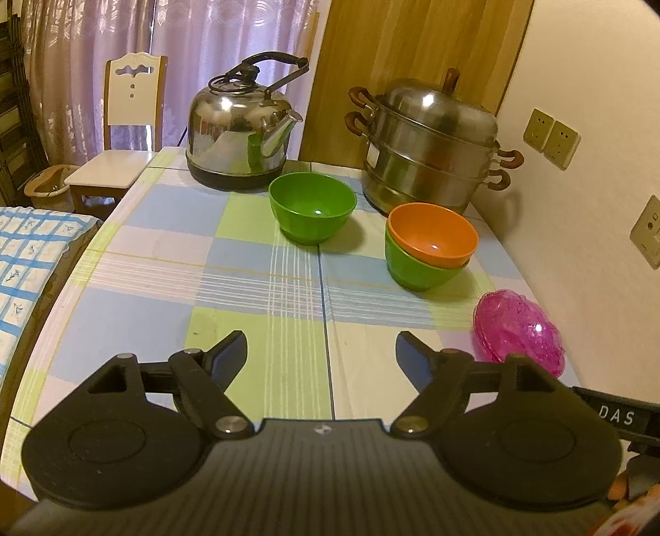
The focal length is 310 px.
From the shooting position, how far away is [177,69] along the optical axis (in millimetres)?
1195

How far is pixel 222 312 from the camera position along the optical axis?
382 millimetres

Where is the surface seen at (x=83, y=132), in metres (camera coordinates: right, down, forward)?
(-1.425, -0.767, 1.293)

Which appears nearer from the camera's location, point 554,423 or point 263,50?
point 554,423

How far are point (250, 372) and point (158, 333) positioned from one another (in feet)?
0.409

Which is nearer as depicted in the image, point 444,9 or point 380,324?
point 380,324

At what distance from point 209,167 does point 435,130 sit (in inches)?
16.95

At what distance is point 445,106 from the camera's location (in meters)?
0.470

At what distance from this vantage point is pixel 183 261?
429 millimetres

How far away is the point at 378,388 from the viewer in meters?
0.345

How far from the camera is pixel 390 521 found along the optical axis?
0.114 feet

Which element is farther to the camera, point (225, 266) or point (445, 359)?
point (225, 266)

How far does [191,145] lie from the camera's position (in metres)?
0.554

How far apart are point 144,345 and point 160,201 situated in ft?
1.032

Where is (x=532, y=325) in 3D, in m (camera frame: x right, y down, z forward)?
(0.354, 0.108, 0.427)

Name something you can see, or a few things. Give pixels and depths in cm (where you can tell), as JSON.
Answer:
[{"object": "kettle", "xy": [239, 136], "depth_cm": 52.4}, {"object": "lone green bowl", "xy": [312, 207]}, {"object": "orange bowl", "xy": [432, 234], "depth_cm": 52.2}, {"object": "checked counter", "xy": [165, 264], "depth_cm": 41.6}, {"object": "steamer pot", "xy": [433, 148], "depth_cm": 50.3}]

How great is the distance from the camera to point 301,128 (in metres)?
0.728

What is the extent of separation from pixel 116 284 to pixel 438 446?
0.443 metres
